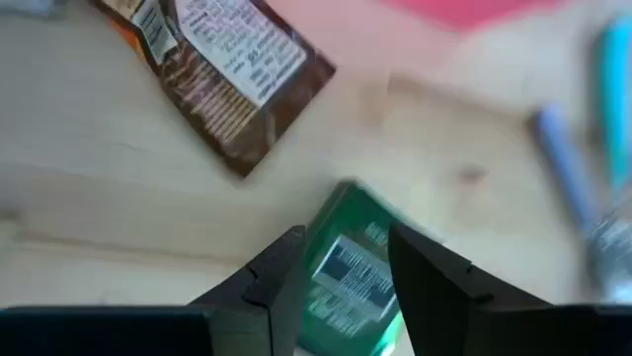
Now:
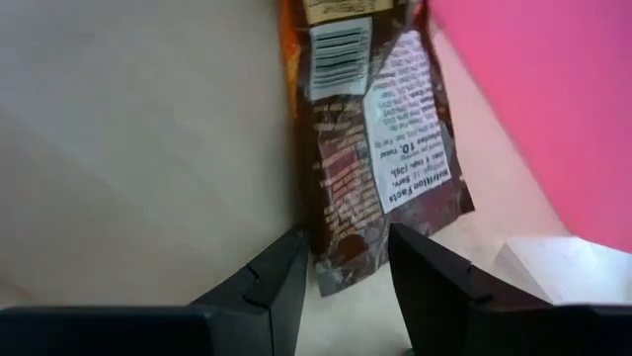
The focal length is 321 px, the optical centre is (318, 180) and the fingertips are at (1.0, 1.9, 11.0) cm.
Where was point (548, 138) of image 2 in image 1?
out of view
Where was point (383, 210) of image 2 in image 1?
[258, 106]
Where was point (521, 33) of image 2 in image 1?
out of view
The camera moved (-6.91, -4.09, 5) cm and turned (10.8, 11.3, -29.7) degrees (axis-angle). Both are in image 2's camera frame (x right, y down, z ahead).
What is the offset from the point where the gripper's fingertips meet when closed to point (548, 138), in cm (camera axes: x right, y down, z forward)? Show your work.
Match in image 1: out of view, so can't triangulate
Depth ≈ 14.1 cm
Right of the camera = (x - centre x) × depth / focal length = (548 - 318) × 14.1 / 321 = 10.1 cm
Down from the camera = (y - centre y) × depth / focal length = (138 - 180) × 14.1 / 321 = -1.8 cm
Offset = (right, down, depth) - fingertips = (10.1, -1.8, 14.1) - (1.0, 1.9, 11.0) = (9.1, -3.7, 3.1) cm
If I closed now, would that point be between the fingertips? no
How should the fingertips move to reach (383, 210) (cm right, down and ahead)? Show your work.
Match in image 1: (258, 106)
Lens distortion: small
Without the rotation = (258, 106) rotated by (-10.8, -11.3, 29.7) degrees = (226, 127)
Parallax in x = 226 - 383 = -157 px
Pixels from centre = 226 - 318 = -92 px
Depth = (focal length × move right - pixels from centre × move ahead) / parallax = (321 × (-6.91) - (-92) × 5) / (-157) = (-2218.11 - (-460)) / (-157) = -1758.11 / (-157) = 11.2 cm
Right of the camera = (x - centre x) × depth / focal length = (383 - 318) × 11.2 / 321 = 2.3 cm
Down from the camera = (y - centre y) × depth / focal length = (210 - 180) × 11.2 / 321 = 1.0 cm
Offset = (right, down, depth) - fingertips = (2.3, 1.0, 11.2) - (1.0, 1.9, 11.0) = (1.3, -0.9, 0.2) cm
If I closed now, would that point be between the fingertips? maybe
